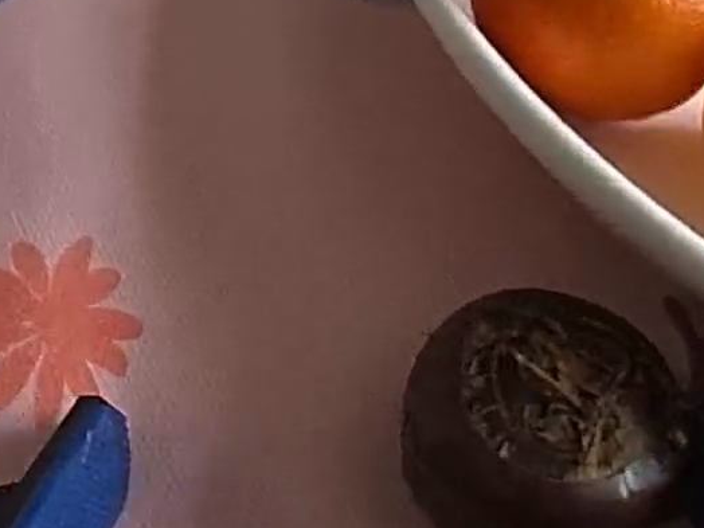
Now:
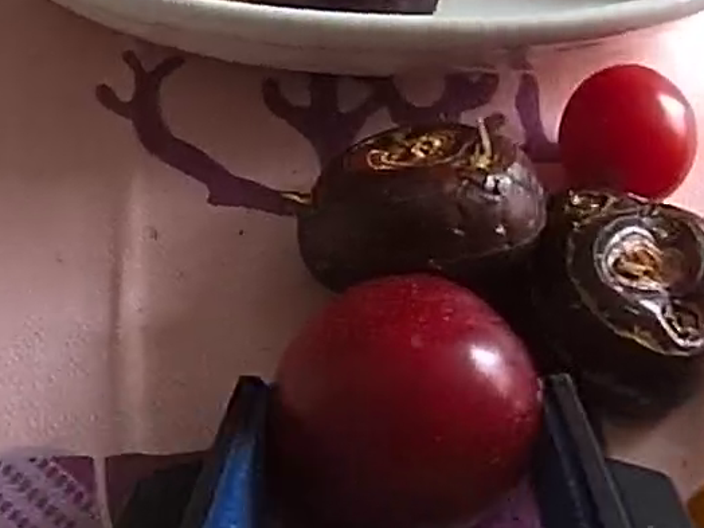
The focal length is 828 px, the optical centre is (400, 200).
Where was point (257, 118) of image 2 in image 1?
out of view
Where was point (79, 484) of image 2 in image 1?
out of view
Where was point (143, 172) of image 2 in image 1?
out of view
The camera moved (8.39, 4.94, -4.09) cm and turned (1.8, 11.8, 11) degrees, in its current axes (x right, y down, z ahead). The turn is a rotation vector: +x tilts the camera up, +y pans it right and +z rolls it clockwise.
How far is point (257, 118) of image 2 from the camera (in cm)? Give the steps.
Same point in image 1: out of view, so can't triangulate
Estimated depth ≈ 17.4 cm
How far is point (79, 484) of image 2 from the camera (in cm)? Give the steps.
Same point in image 1: out of view, so can't triangulate
Estimated depth ≈ 12.0 cm
